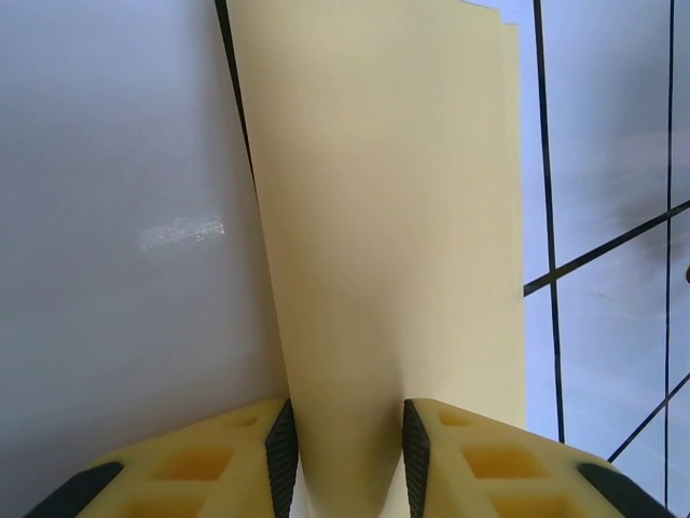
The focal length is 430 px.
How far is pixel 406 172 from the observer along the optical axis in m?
0.102

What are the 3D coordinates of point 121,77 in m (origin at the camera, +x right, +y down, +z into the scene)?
(-0.036, -0.030, 0.069)

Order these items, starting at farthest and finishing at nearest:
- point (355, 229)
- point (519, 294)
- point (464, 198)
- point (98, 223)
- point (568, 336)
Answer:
point (568, 336) > point (519, 294) > point (464, 198) > point (355, 229) > point (98, 223)

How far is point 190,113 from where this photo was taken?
0.250 feet

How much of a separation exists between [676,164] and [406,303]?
0.587 ft

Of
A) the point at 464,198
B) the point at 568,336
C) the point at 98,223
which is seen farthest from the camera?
the point at 568,336

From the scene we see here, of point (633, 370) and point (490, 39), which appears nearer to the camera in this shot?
point (490, 39)

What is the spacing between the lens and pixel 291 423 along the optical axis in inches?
3.54

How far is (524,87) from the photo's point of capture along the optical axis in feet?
0.423

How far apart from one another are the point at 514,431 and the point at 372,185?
5.7cm

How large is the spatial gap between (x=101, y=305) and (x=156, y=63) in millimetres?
42

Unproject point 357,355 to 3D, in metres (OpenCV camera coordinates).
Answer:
(0.003, 0.021, 0.097)

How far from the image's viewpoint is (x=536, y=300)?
0.474 feet

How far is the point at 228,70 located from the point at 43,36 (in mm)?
28

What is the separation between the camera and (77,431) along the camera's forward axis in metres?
0.071

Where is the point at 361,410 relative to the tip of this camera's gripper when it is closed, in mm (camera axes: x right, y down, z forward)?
(3, 0, 4)

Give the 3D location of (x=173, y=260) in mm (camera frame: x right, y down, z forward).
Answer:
(-31, 0, 77)

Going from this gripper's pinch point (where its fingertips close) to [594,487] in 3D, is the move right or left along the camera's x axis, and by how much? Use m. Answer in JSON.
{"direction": "right", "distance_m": 0.033}

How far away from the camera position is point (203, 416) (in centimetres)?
8.3

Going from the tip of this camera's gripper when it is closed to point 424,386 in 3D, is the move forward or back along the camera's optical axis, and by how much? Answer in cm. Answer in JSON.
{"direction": "forward", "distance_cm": 1.8}

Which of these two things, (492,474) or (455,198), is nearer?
(492,474)

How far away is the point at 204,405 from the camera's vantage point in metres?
0.083

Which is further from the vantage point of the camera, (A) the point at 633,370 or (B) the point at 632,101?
(A) the point at 633,370

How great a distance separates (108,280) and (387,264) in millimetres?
58

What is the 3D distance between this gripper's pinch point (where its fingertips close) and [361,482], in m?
0.018

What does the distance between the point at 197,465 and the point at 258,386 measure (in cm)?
2.1

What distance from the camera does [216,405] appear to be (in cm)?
8.5
